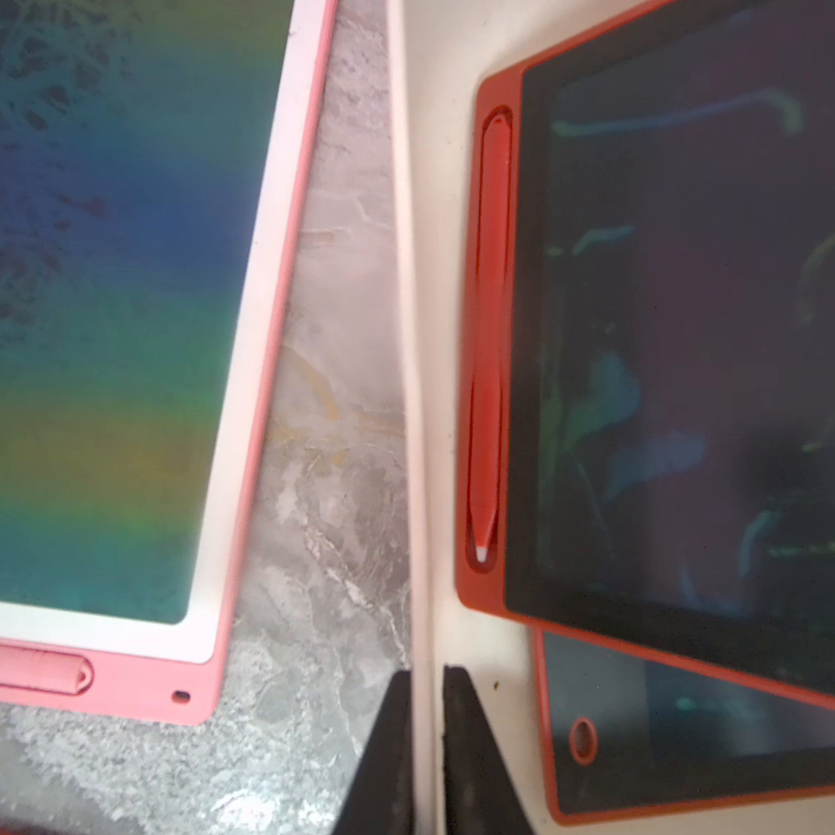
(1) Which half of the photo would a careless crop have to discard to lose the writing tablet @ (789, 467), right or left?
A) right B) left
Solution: A)
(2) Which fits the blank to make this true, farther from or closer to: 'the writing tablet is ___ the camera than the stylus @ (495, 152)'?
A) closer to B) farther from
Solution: A)
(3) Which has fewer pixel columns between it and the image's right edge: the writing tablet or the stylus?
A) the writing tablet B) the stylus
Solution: A)
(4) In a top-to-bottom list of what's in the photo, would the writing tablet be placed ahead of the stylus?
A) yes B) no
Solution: B)
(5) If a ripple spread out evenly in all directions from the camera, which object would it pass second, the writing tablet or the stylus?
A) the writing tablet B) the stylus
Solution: B)
